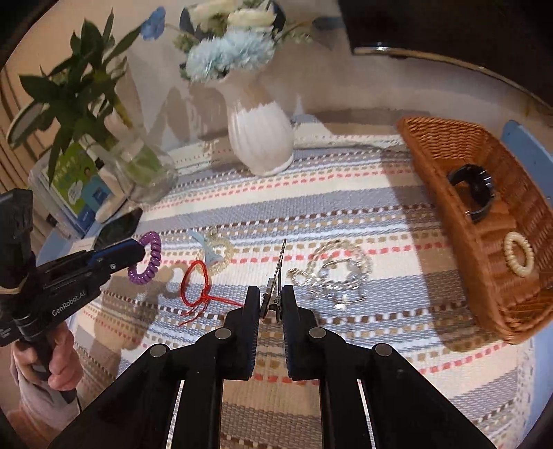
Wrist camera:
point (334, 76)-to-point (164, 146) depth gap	16.5 cm
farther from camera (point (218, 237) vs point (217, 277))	Point (218, 237)
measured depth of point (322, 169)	30.0 cm
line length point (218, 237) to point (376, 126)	32.3 cm
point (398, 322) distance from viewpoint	15.0 cm
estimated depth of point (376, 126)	30.9 cm
